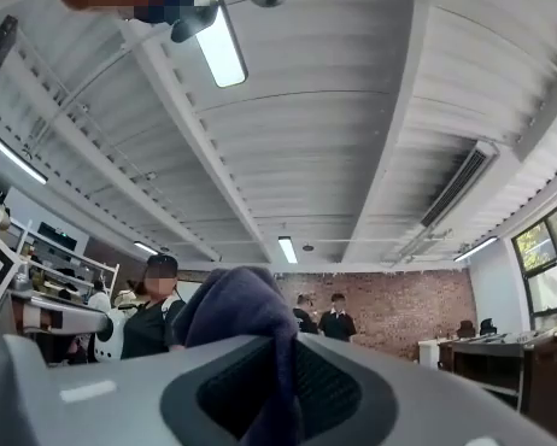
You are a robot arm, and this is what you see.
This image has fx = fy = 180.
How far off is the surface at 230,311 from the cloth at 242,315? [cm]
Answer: 0.8 cm
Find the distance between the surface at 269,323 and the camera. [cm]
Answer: 9.5 cm
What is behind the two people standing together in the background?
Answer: A brick wall is behind them.
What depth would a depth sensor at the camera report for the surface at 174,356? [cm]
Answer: 6.1 cm
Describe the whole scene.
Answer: This is a wide, low-angle view of an indoor workspace with a white ridged ceiling, beams and long lights. Several people in dark tops stand in the background, with a brick wall behind some of them. Part of a gripper fills the bottom of the view, and there are shelves on the left and a window on the right.
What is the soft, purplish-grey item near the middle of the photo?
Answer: It is a piece of cloth.
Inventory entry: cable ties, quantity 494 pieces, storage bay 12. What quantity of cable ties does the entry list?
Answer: 494 pieces
